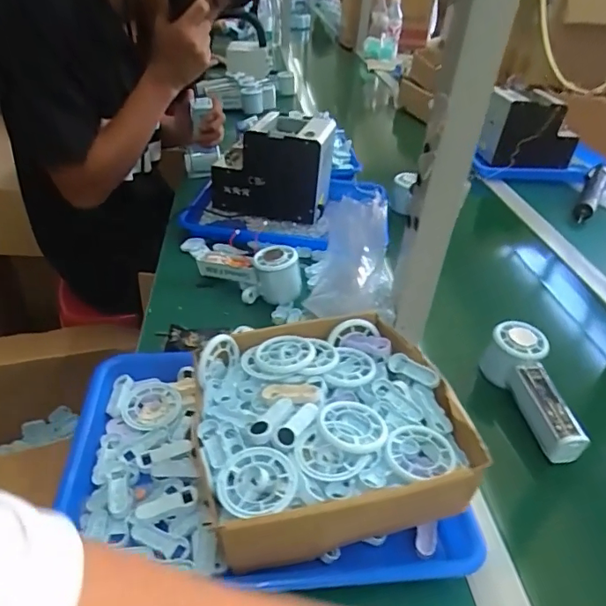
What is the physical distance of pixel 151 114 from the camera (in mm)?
777

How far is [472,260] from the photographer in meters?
1.340

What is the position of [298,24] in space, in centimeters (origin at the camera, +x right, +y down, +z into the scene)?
(-2.4, -130.0, 231.2)

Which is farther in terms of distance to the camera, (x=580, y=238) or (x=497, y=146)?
(x=497, y=146)

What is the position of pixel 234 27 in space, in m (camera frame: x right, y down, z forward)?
(-0.274, -1.097, 1.969)

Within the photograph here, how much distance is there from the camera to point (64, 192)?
82.6cm

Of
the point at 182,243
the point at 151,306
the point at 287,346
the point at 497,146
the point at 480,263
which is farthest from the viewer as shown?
the point at 480,263

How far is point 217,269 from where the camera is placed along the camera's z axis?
2.221 feet

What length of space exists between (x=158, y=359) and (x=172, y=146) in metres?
0.686

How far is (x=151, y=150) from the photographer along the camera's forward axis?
3.381ft

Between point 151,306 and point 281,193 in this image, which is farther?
point 281,193

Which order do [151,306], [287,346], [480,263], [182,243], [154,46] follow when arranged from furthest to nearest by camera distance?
[480,263] → [154,46] → [182,243] → [151,306] → [287,346]

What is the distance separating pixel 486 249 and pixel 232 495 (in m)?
1.127

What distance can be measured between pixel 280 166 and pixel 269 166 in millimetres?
19

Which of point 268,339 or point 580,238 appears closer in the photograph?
point 268,339

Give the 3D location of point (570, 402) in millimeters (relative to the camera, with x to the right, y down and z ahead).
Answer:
(418, 155, 773)

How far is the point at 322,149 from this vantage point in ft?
2.541

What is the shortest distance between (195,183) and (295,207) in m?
0.312

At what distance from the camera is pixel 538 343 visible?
0.536 m

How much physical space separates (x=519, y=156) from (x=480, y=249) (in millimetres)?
315

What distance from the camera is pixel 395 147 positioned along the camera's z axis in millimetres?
1611

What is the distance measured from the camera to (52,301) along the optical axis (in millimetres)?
1519

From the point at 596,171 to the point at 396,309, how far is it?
656mm
